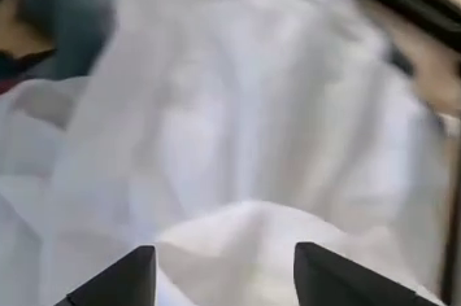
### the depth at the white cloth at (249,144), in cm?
around 18.5 centimeters

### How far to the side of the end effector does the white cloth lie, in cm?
1.9 centimeters to the right

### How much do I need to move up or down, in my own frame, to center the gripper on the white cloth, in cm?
1.0 centimeters up

